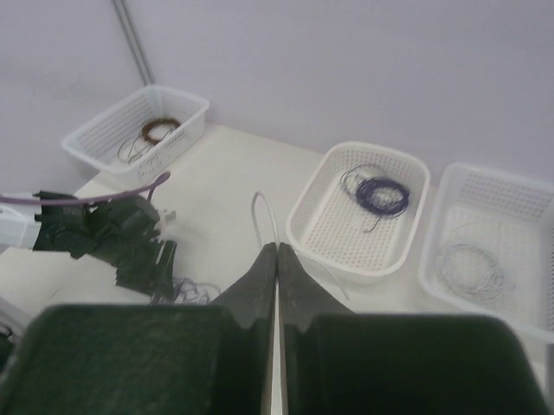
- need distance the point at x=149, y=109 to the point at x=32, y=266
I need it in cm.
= 57.3
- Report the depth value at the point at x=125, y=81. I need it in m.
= 1.009
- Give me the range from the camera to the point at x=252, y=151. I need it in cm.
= 97.2
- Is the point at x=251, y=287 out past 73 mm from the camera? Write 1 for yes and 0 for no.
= 1
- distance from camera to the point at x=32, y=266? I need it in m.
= 0.755
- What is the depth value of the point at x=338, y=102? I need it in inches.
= 31.8
